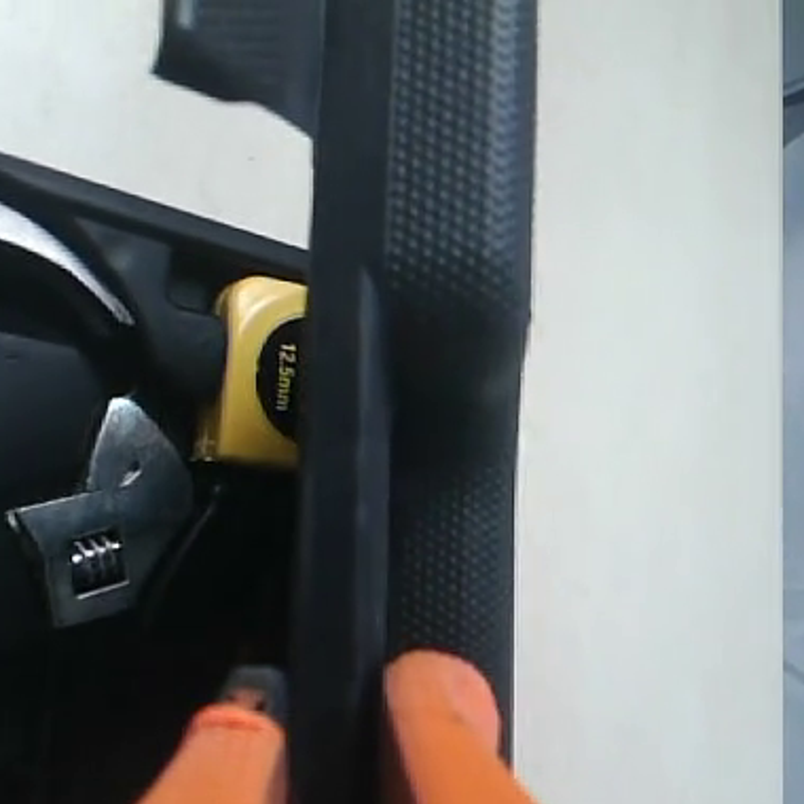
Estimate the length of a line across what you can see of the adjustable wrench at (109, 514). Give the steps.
Actual span ≈ 5.1 cm
Edge pixels: (44, 587), (172, 446)
Apparent span = √((172 - 44)² + (587 - 446)²) = 190 px
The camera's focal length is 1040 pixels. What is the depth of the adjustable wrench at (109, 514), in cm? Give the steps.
Depth = focal length · actual span / apparent span = 1040 · 5.1 / 190 = 27.9 cm
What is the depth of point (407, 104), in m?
0.11
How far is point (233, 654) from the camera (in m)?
0.29
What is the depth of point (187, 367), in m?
0.29
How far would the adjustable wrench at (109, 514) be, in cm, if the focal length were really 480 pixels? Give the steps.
Depth = focal length · actual span / apparent span = 480 · 5.1 / 190 = 12.9 cm
